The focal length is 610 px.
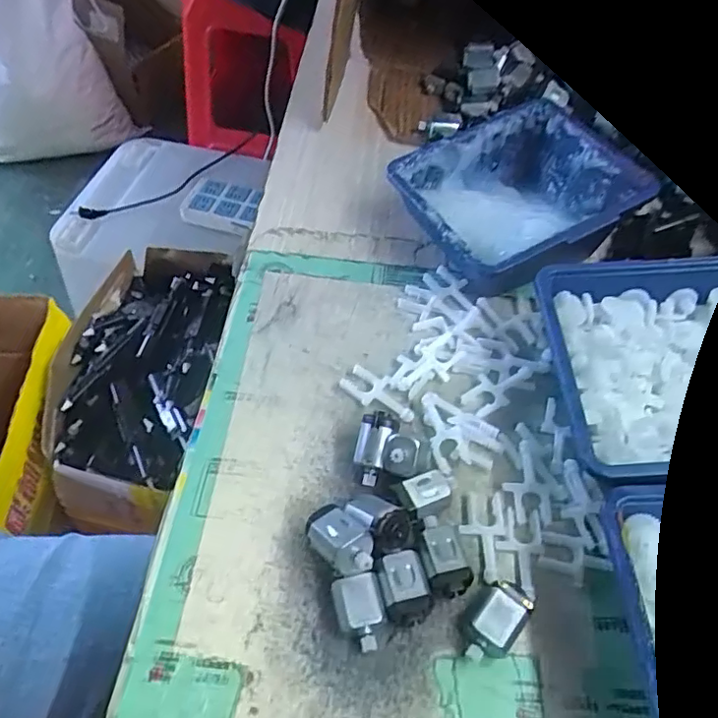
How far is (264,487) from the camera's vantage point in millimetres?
284

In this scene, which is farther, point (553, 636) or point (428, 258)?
point (428, 258)

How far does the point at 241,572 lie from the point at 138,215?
0.86 meters

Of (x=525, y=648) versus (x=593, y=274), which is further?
(x=593, y=274)

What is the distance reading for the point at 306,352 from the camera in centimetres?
33.5

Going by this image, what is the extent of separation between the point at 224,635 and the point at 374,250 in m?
0.24

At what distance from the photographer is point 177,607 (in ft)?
0.82

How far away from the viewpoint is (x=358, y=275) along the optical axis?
1.234 feet

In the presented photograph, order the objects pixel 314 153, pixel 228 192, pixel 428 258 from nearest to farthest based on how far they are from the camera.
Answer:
pixel 428 258
pixel 314 153
pixel 228 192

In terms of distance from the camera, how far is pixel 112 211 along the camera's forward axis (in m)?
0.97

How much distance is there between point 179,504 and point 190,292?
19.11 inches

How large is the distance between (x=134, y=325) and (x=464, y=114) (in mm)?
423

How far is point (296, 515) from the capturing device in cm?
27.6

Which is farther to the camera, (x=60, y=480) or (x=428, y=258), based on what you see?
(x=60, y=480)

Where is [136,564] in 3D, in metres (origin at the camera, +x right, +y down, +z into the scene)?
(-0.124, 0.114, 0.339)

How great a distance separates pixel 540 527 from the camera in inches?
10.89

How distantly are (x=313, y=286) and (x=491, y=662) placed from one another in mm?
222

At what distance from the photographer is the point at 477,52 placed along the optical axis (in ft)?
1.51

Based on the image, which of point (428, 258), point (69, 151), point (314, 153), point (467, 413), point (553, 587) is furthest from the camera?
point (69, 151)

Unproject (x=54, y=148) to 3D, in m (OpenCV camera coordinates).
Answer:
(-0.722, -0.500, 1.451)

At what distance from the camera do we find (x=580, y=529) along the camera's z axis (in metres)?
0.28

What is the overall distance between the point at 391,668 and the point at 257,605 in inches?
2.34

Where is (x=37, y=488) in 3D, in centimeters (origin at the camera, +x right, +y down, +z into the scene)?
(-33.3, 13.4, 63.4)
